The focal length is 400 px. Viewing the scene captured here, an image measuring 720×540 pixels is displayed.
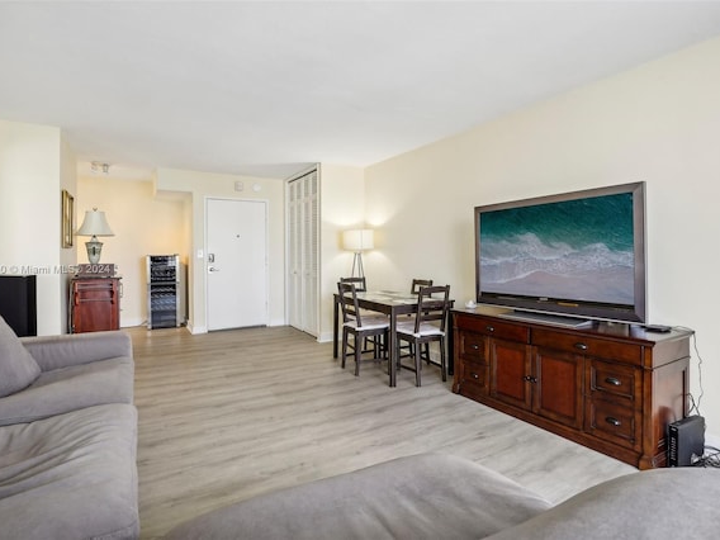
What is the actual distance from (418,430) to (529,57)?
2.51m

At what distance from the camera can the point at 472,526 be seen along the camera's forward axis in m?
0.97

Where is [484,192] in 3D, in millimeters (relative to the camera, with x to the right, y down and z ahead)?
(1160, -726, 3782)

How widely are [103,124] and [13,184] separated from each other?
38.8 inches

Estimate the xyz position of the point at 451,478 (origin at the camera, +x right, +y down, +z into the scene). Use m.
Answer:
(0.27, 0.62, 1.21)

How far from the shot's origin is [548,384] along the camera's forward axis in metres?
2.73

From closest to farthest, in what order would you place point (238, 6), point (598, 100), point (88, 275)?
point (238, 6)
point (598, 100)
point (88, 275)

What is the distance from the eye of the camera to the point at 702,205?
7.87 feet

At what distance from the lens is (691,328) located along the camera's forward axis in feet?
8.05

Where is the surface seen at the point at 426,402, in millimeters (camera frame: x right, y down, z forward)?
(531, 1063, 3247)

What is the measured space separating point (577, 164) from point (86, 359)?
3594 mm

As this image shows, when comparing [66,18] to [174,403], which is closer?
[66,18]

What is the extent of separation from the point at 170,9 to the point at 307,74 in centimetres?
94

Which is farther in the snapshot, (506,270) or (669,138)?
(506,270)

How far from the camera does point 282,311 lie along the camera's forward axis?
265 inches

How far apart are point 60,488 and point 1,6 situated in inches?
93.8

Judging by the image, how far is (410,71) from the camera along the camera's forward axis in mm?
2733

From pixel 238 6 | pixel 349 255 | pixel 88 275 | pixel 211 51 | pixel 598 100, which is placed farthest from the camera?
pixel 349 255

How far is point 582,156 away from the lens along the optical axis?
300 cm

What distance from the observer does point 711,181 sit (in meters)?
2.36

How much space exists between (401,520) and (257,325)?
19.2ft

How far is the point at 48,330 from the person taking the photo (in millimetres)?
3965

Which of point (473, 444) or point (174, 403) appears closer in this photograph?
point (473, 444)
